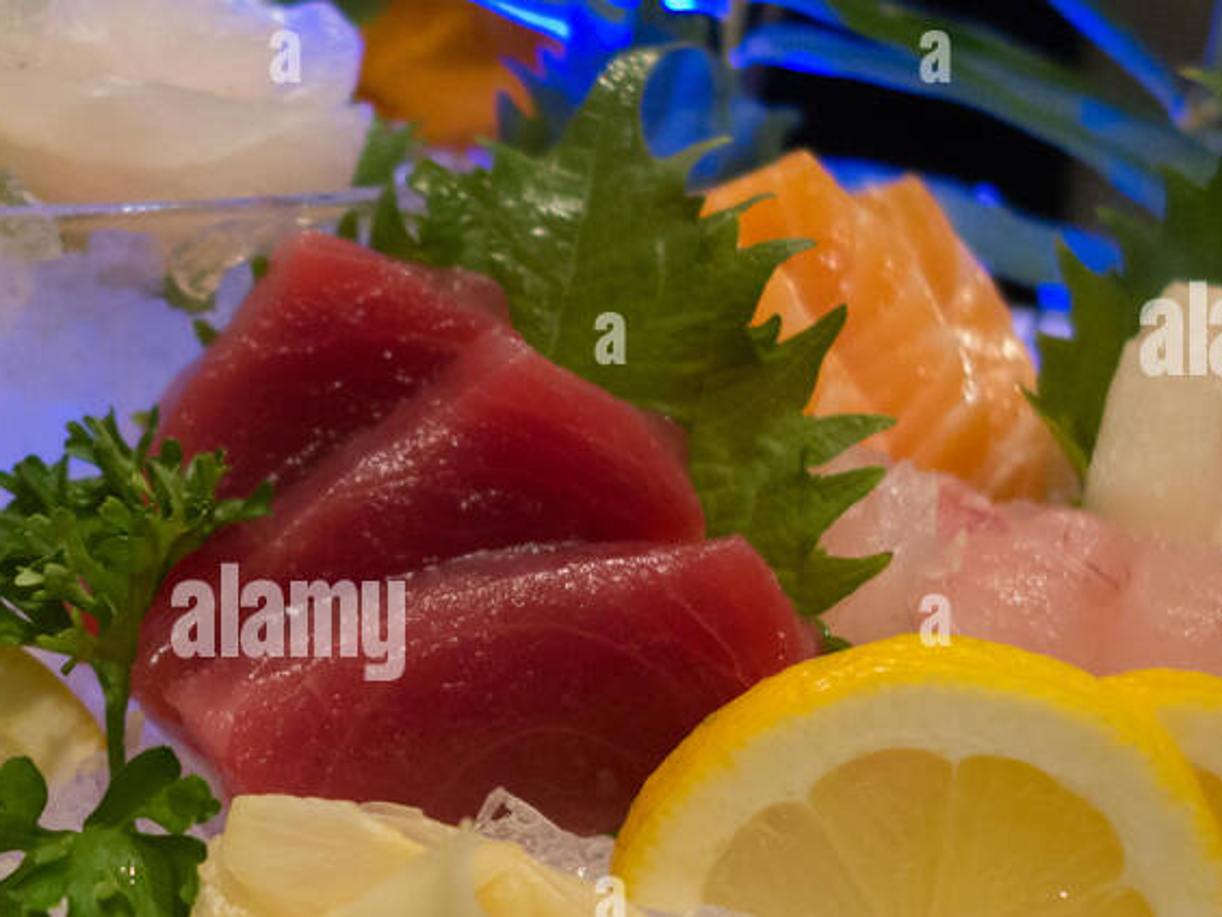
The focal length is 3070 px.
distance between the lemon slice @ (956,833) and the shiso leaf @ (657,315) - 73 mm
